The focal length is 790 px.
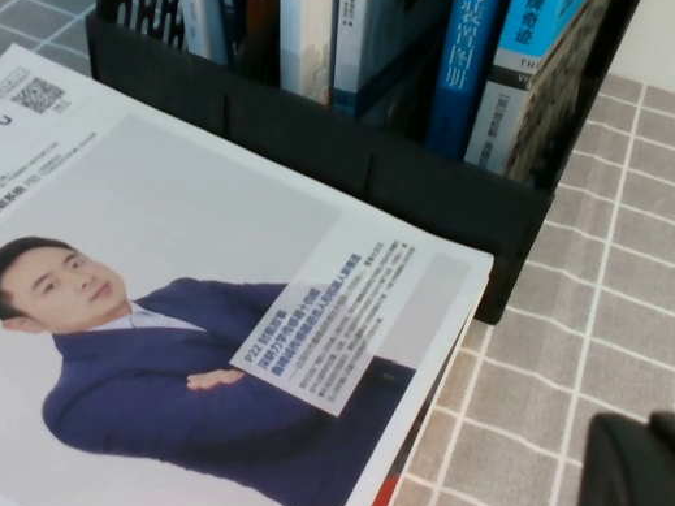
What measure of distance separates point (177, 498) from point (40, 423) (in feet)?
0.196

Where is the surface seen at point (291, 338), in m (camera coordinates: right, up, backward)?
(-0.019, -0.036, -0.333)

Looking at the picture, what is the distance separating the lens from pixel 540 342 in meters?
0.406

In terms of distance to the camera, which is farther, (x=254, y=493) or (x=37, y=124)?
(x=37, y=124)

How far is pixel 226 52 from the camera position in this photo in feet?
1.523

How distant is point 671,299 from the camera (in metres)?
0.441

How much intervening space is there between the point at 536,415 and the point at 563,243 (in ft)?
0.410

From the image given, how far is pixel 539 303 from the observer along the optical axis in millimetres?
424

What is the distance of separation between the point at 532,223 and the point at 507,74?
67 mm

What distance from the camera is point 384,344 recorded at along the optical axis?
33.7 cm

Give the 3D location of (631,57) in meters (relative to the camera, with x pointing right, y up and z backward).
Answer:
(0.214, 0.142, -0.583)

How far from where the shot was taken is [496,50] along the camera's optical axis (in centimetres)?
36.6

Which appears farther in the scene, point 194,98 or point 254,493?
point 194,98

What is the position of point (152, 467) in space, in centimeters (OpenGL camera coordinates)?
(-6.7, -7.8, -28.6)

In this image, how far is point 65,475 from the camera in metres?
0.280

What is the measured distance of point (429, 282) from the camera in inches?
14.29

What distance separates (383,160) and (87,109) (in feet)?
0.526

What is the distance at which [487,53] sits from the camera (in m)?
0.369

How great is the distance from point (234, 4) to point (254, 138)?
0.094 metres

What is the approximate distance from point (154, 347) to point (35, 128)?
15.0 centimetres
